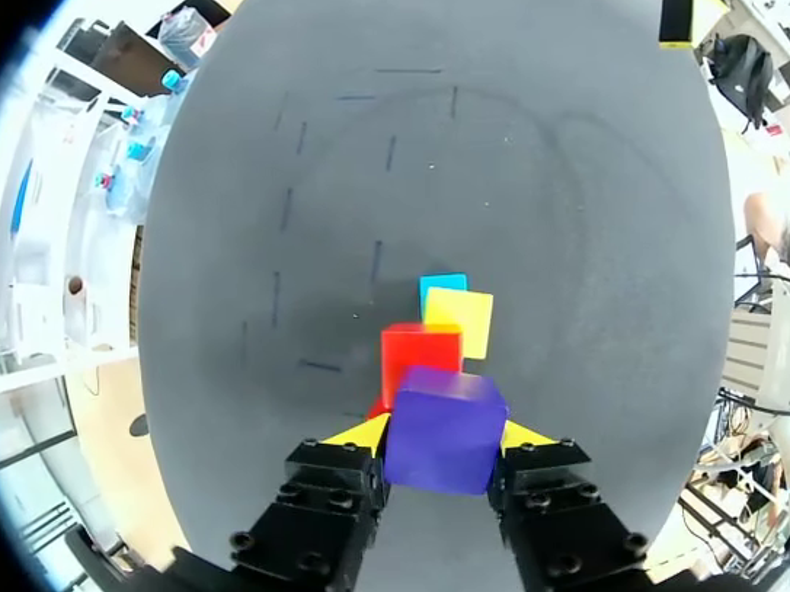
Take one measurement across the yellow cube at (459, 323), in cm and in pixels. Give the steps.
True span ≈ 3.1 cm
Edges: (423, 319), (489, 327)
Span in pixels = √((489 − 423)² + (327 − 319)²) = 66 px
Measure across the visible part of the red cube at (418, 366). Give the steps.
True span ≈ 2.8 cm
Edges: (383, 366), (460, 366)
Span in pixels = 460 − 383 = 77 px
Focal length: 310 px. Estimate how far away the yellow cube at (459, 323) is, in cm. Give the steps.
Distance from the camera = focal length × true span ÷ span in pixels = 310 × 3.1 ÷ 66 = 14.6 cm
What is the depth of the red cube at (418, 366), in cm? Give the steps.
Distance from the camera = focal length × true span ÷ span in pixels = 310 × 2.8 ÷ 77 = 11.3 cm
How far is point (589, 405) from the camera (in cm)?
23.1
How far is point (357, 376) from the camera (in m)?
0.231
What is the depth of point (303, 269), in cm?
22.8
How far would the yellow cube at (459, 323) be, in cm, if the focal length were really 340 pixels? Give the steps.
Distance from the camera = focal length × true span ÷ span in pixels = 340 × 3.1 ÷ 66 = 16.0 cm
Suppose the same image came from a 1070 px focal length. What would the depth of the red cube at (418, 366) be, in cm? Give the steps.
Distance from the camera = focal length × true span ÷ span in pixels = 1070 × 2.8 ÷ 77 = 38.9 cm
